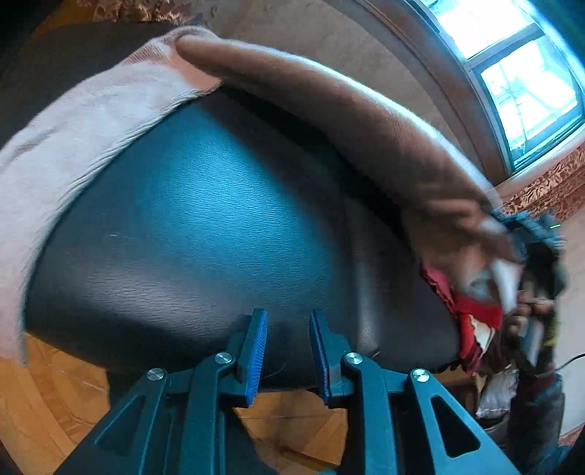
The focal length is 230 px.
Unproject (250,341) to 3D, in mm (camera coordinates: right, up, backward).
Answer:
(-15, -36, -82)

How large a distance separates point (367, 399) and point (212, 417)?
44mm

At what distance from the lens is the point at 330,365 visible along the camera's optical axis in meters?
0.073

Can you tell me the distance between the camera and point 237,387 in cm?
6.1

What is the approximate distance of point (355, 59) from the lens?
1.709 ft

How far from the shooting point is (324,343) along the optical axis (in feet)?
0.277

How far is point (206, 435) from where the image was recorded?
0.039 meters

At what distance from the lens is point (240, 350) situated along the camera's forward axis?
7.8 cm

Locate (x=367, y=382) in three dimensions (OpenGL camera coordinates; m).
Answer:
(0.025, -0.042, -0.060)

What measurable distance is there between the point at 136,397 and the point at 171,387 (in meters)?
0.013

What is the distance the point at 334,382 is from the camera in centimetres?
6.6

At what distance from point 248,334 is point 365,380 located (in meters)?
0.049

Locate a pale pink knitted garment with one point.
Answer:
(91, 124)

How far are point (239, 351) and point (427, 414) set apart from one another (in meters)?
0.068

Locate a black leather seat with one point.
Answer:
(219, 237)

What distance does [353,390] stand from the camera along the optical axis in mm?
63
